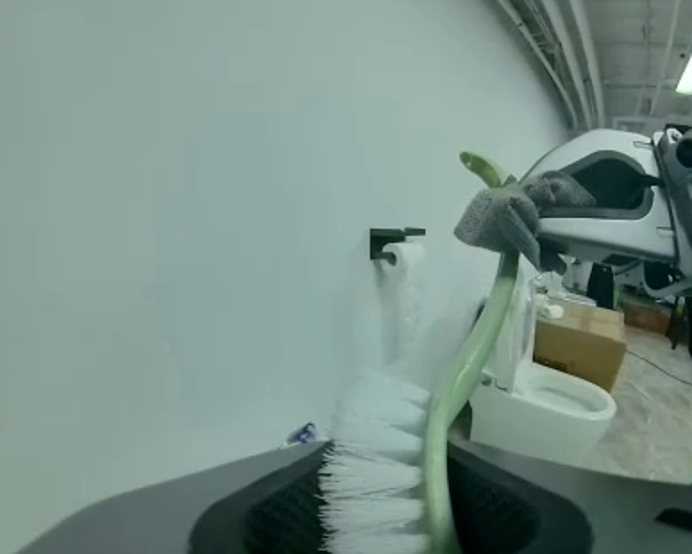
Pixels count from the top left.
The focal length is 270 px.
Operator: Which is more close to camera, the spot at pixel [390, 190] or the spot at pixel [485, 438]?
Options: the spot at pixel [485, 438] | the spot at pixel [390, 190]
Robot: the spot at pixel [390, 190]
Operator: Which is more close to camera, the spot at pixel [469, 176] or the spot at pixel [421, 122]?
Options: the spot at pixel [469, 176] | the spot at pixel [421, 122]
Robot: the spot at pixel [421, 122]
Operator: Which is more close to camera, the spot at pixel [403, 208] or the spot at pixel [272, 72]?
Options: the spot at pixel [403, 208] | the spot at pixel [272, 72]
Robot: the spot at pixel [272, 72]
Operator: What's the z-distance of the spot at pixel [261, 163] from the camera?
Options: 163 millimeters | 588 millimeters | 310 millimeters
Robot: 588 millimeters
Operator: What is the true 3D distance from the spot at pixel [261, 163] to the spot at pixel [403, 208]?
Options: 4062 millimeters | 2000 millimeters | 485 millimeters | 985 millimeters
Robot: 485 millimeters
Operator: What is the direct line distance between the spot at pixel [469, 176] and the spot at pixel [421, 122]?
Options: 626 millimeters | 394 millimeters
Robot: 394 millimeters
Operator: Give the 3D distance separating the spot at pixel [485, 438] and the spot at pixel [272, 72].
Options: 1602 millimeters | 1076 millimeters
Robot: 1602 millimeters
